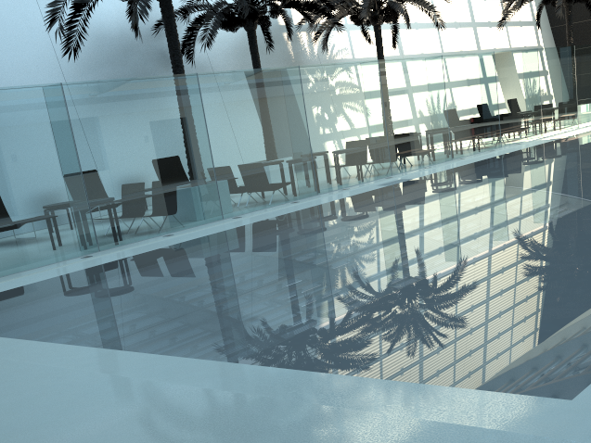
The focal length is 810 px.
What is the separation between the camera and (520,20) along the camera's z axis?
40.1 m

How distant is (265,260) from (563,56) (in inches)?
788

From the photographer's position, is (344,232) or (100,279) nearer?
(100,279)

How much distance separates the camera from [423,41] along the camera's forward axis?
33490mm

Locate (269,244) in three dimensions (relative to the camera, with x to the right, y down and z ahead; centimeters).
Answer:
(-37, 34, 1179)

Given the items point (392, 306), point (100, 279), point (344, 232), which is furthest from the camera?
point (344, 232)

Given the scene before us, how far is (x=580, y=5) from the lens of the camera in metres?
41.4

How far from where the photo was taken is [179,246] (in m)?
13.1

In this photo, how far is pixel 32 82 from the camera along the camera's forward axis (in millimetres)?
20395

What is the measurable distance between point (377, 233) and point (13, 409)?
6.68 metres

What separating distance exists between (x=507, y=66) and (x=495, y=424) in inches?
852

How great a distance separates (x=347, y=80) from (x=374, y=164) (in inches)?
79.1

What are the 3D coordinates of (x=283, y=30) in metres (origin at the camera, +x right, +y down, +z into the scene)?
(-0.35, -6.03, 27.48)

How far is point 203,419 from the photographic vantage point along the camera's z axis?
467 cm

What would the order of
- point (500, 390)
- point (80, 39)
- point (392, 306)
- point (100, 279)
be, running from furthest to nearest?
1. point (80, 39)
2. point (100, 279)
3. point (392, 306)
4. point (500, 390)

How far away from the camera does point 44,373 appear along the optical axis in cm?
630

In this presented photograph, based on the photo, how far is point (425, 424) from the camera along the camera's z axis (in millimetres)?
4064

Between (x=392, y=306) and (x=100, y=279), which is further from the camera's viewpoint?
(x=100, y=279)

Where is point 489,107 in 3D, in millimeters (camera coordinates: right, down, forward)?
(5476, -3149, 23445)

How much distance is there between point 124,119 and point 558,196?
713 centimetres

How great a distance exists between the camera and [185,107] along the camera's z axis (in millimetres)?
15043

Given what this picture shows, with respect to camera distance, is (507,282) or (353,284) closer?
(507,282)

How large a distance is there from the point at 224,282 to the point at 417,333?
3.74 m
